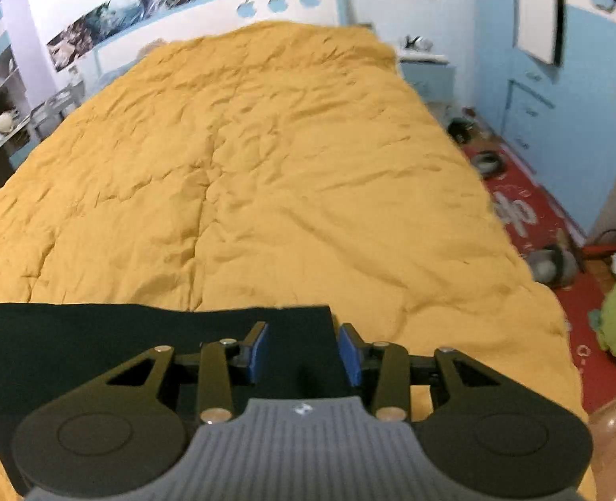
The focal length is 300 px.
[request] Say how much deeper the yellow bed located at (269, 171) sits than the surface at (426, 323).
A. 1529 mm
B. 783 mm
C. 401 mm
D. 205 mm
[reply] D
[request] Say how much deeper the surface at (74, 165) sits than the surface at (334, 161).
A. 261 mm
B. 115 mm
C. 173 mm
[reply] A
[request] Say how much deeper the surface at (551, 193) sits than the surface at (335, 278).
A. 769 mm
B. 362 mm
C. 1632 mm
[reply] A
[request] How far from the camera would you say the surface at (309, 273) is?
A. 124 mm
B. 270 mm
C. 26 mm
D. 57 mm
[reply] B
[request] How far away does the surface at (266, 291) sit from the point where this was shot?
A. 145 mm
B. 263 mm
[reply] B
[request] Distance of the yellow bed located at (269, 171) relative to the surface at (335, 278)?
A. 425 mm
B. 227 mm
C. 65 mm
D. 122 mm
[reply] B
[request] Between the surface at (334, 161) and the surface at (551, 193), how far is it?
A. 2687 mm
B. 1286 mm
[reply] B
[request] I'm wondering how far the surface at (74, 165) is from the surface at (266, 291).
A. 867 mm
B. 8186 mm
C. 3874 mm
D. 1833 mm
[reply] A
